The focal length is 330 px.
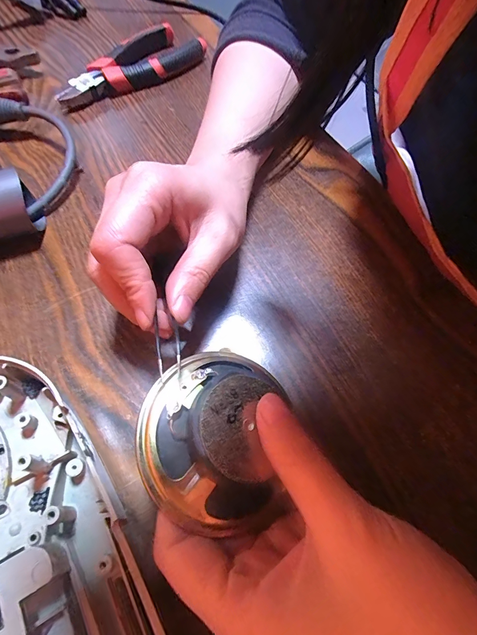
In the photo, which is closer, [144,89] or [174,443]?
[174,443]

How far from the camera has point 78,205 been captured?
0.243 meters

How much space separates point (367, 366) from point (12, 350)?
0.203m

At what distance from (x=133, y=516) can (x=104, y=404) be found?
5.6cm

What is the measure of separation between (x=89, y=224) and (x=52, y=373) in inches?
4.32

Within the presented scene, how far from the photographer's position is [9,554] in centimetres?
12.4

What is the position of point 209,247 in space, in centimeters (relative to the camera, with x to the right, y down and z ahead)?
(-1.5, -3.5, 16.5)

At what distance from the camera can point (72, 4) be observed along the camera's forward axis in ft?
1.225

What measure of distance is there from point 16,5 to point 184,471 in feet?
1.659

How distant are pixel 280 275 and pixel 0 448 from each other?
175mm

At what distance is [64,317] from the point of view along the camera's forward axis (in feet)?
0.654

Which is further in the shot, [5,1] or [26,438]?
[5,1]

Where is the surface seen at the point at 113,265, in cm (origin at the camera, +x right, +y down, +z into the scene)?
(-5.2, -2.2, 13.9)

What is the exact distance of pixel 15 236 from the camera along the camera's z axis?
21.5 centimetres

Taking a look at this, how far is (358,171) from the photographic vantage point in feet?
0.878

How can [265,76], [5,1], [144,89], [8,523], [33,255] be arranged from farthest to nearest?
[5,1]
[144,89]
[265,76]
[33,255]
[8,523]

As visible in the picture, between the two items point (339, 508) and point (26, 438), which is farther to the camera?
point (26, 438)

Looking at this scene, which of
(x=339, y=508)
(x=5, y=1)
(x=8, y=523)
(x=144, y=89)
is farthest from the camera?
(x=5, y=1)

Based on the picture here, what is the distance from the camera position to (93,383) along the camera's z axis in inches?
7.08

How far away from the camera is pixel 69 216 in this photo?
237 mm

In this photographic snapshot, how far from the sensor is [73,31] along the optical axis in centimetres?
36.0

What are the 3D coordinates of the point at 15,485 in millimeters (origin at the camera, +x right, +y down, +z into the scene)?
(-91, 69, 135)

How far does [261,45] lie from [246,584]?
1.048 feet
